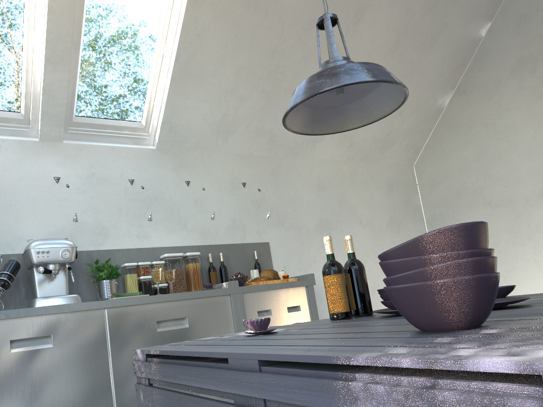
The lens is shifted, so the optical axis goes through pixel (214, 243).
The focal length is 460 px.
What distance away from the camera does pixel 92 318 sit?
300 cm

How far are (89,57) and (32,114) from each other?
0.62 m

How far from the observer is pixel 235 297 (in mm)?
3521

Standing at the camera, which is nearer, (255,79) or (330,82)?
(330,82)

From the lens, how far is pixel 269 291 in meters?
3.71

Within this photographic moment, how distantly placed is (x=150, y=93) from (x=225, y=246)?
147 cm

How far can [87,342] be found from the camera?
2961 millimetres

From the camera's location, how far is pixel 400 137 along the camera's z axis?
17.6 ft

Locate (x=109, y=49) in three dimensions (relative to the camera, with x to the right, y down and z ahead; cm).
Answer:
(-79, -150, 359)

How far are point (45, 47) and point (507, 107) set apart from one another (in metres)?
4.49

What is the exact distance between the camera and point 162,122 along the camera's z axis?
396 centimetres

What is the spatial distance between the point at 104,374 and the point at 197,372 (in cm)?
193

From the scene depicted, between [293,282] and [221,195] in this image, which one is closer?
[293,282]

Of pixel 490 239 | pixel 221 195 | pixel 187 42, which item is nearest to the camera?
pixel 187 42

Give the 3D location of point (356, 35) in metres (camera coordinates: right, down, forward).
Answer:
(1.33, -1.91, 4.27)

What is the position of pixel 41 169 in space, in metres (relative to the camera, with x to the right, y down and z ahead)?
(-1.33, -0.56, 3.57)

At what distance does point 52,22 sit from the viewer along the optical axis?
316 centimetres

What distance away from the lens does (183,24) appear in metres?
3.54

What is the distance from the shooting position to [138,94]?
154 inches

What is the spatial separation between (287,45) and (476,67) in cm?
246

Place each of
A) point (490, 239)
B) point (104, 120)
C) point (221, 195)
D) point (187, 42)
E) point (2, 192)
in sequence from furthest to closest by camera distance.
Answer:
1. point (490, 239)
2. point (221, 195)
3. point (104, 120)
4. point (187, 42)
5. point (2, 192)

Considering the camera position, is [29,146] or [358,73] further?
[29,146]

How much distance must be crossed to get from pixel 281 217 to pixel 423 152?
2.32 m
